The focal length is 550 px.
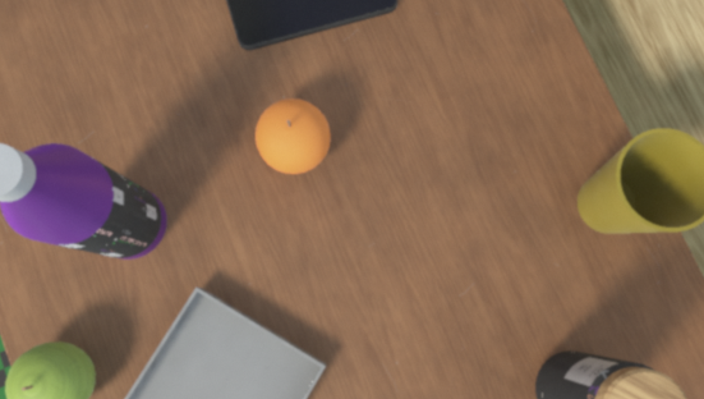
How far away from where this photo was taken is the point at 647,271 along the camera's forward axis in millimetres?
484

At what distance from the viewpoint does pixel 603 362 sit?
1.249 feet

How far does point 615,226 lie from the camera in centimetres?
44.4

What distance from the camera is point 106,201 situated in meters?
0.37

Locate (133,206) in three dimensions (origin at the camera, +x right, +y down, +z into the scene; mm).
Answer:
(-163, 5, 412)

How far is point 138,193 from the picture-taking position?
43.0 centimetres

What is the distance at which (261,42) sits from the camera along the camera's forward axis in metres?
0.51

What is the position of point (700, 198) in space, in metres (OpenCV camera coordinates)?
(0.266, -0.001, 0.412)

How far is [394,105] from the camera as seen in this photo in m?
0.51

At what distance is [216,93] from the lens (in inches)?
20.14

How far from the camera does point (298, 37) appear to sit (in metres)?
0.52

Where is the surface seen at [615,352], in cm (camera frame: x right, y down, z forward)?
(23.1, 13.3, 47.0)
